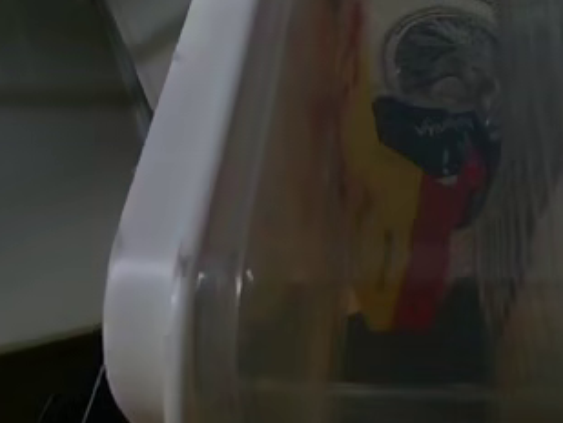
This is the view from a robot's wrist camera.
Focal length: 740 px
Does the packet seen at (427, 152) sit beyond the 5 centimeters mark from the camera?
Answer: Yes.
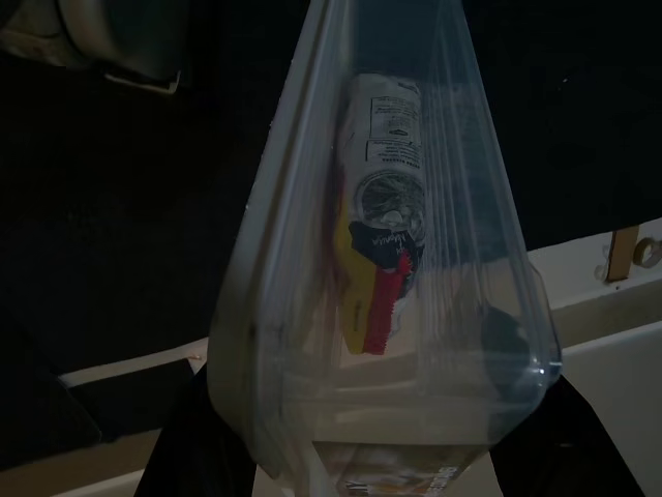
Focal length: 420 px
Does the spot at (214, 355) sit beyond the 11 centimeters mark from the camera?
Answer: No.
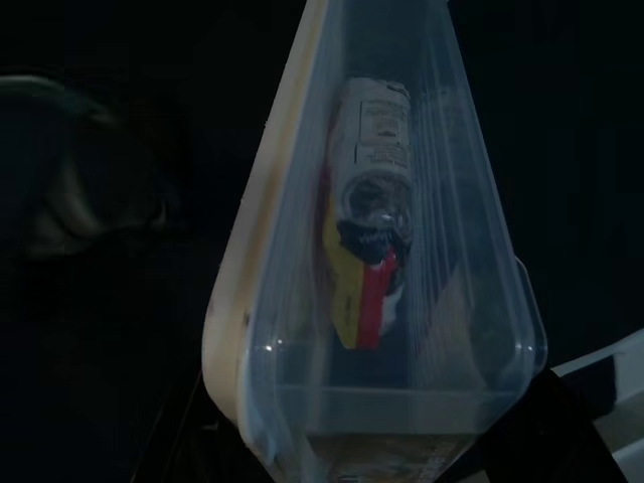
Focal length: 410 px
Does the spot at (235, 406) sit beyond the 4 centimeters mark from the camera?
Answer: Yes.
